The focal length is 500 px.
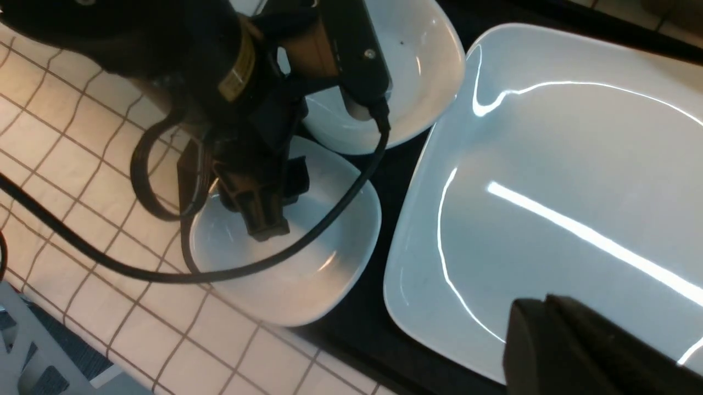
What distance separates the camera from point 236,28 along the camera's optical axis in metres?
0.241

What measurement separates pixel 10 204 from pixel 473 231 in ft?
1.262

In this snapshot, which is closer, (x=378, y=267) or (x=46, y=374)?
(x=378, y=267)

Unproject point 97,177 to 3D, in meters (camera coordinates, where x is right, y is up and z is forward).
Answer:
(-0.218, 0.024, 0.414)

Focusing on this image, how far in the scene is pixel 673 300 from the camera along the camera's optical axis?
32.1 cm

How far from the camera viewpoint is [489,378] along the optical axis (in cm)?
32.9

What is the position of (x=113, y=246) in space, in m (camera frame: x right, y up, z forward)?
(-0.199, -0.032, 0.402)

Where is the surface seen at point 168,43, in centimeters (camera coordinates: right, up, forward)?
(-8.1, 6.9, 21.1)

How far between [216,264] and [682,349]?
0.315m

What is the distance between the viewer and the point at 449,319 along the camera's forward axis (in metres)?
0.342

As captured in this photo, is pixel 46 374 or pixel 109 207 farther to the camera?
pixel 46 374

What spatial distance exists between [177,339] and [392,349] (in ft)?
0.541

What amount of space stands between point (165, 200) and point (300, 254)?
123mm

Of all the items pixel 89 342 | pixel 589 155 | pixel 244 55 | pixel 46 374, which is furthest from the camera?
pixel 46 374

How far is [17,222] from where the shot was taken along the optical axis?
1.378 ft

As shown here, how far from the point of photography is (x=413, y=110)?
36.8 cm

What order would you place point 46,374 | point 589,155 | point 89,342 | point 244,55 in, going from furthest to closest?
point 46,374 > point 89,342 > point 589,155 > point 244,55

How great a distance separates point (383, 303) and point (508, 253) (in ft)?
0.311

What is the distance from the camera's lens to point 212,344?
37.5 centimetres

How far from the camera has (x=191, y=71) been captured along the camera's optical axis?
22.8 cm

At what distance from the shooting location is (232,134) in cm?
27.0

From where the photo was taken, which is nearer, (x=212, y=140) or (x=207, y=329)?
(x=212, y=140)

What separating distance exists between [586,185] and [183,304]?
0.307 metres
